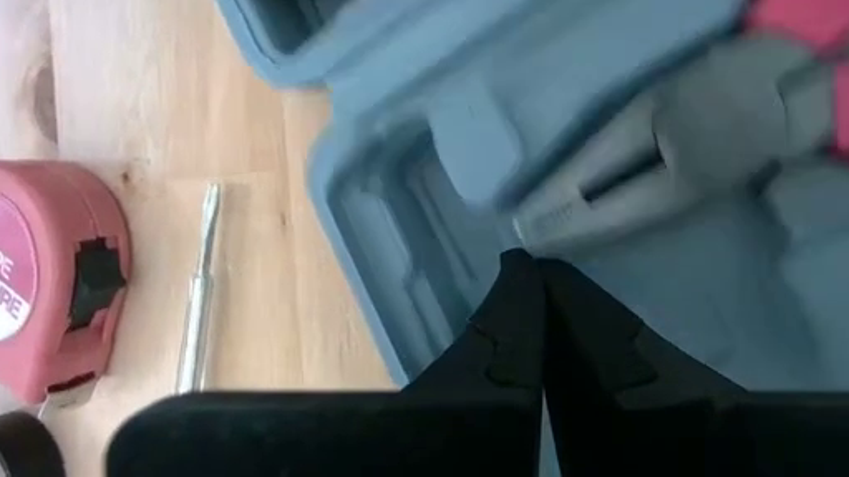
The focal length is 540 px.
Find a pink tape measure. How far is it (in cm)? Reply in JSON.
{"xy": [45, 227], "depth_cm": 13.9}
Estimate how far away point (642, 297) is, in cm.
9.9
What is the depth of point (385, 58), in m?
0.10
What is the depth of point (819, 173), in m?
0.09
